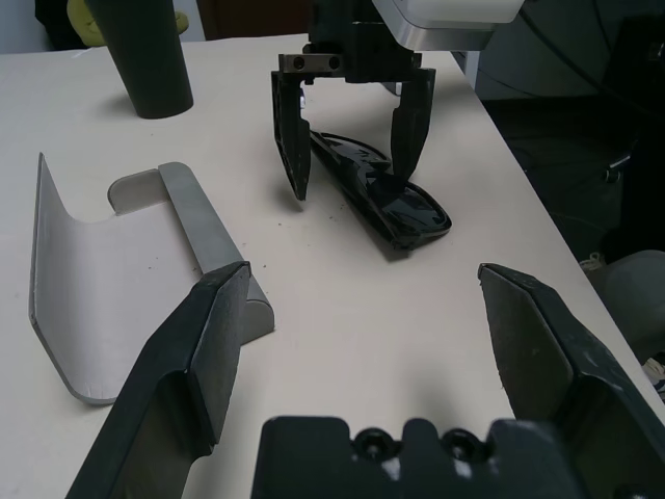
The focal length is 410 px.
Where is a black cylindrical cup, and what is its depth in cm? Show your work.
Location: (139, 31)
Opposite edges: (115, 61), (181, 47)
Size in the image = √((181 − 115)² + (61 − 47)²) = 67 px
True size ≈ 6.4 cm
Distance from the camera = focal length × true size ÷ size in the image = 410 × 6.4 ÷ 67 = 39.2 cm
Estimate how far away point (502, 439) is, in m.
0.058
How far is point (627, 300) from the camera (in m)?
0.365
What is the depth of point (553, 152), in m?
1.822
